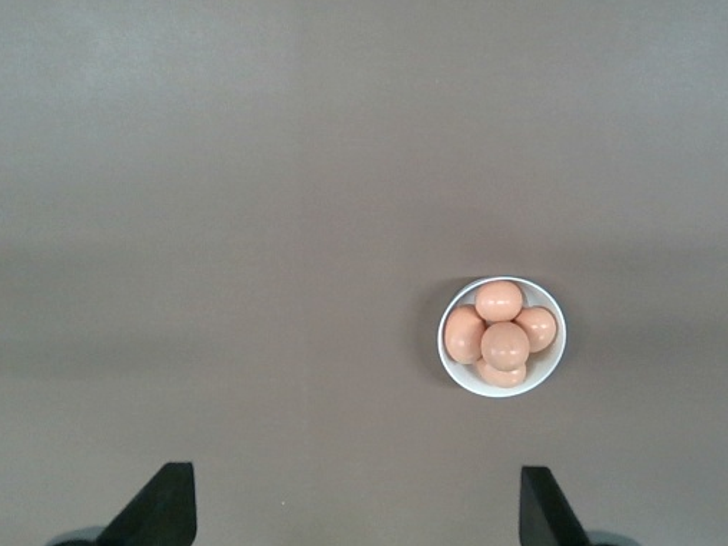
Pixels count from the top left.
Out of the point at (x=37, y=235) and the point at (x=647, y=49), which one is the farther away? Of the point at (x=37, y=235) and the point at (x=647, y=49), the more distant from the viewpoint is the point at (x=37, y=235).
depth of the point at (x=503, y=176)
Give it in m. The depth of the point at (x=503, y=176) is 0.511 metres.
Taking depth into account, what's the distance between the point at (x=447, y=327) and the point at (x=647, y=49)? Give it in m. The real-world distance between the point at (x=447, y=327) and the point at (x=647, y=49) is approximately 0.305 metres.
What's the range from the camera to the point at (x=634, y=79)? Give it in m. Looking through the camera, the point at (x=634, y=79) is about 0.481 metres away.
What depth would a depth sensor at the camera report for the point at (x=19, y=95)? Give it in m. The distance between the lens and the point at (x=19, y=95) is 0.522 metres.
